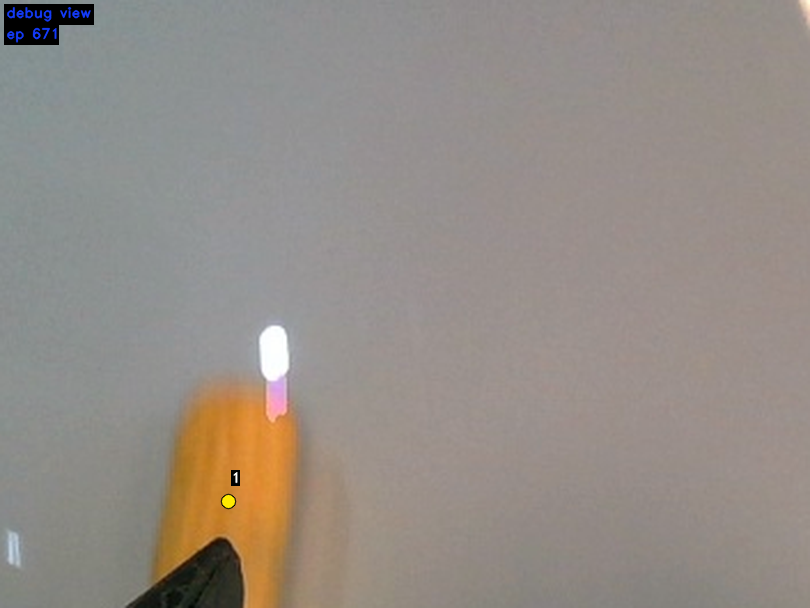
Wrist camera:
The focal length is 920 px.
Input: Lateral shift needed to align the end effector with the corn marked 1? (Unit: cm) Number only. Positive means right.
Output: -12
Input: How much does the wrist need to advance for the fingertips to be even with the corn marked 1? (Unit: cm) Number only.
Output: 17
